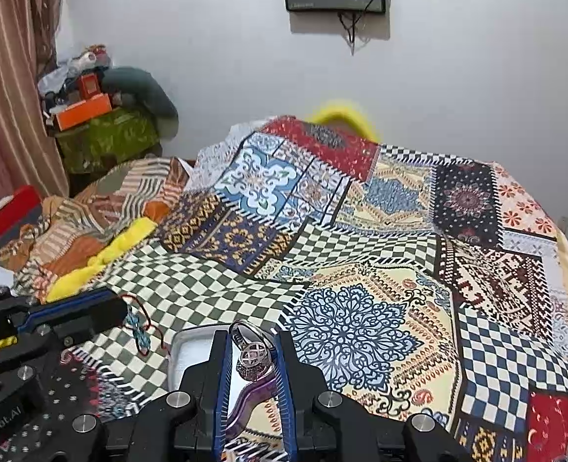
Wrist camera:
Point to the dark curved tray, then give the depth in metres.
can't see any dark curved tray
Where in the image do you see a patchwork bedspread, and how far from the camera (in metres)?
x=361, y=325, 0.268 meters
What distance separates point x=176, y=69 from point x=278, y=87 in metres?
~0.574 meters
